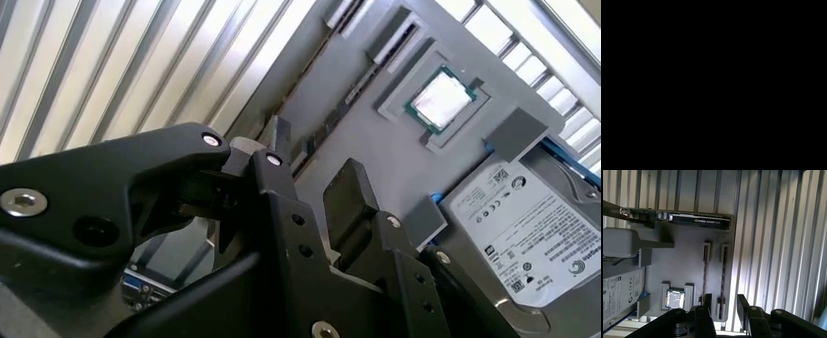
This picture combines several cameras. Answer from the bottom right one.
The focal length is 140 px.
<question>If you stretched a string from the grey holder located at x=684, y=261 straight to the graphics card located at x=697, y=220, how long would it be?</question>
<answer>10.4cm</answer>
<question>If you stretched a string from the desk located at x=771, y=240 straight to pixel x=777, y=198, how long would it be?</question>
<answer>8.2cm</answer>
<question>If you stretched a string from pixel x=689, y=189 straight to pixel x=754, y=298, how long would it be?</question>
<answer>25.2cm</answer>
<question>If you stretched a string from pixel x=768, y=213 straight to pixel x=699, y=189, how long would it be?</question>
<answer>14.3cm</answer>
<question>If you stretched a string from pixel x=629, y=183 straight to pixel x=683, y=251, how long would it be?</question>
<answer>17.2cm</answer>
<question>How far away does the grey holder located at x=684, y=261 sit from the point where this was shot?</question>
<answer>27.1cm</answer>
<question>Less than 70cm between the lens and the desk located at x=771, y=240?</question>
<answer>Yes</answer>
<question>Checking: how far is the graphics card located at x=697, y=220 from my camera right now?</question>
<answer>19.5cm</answer>
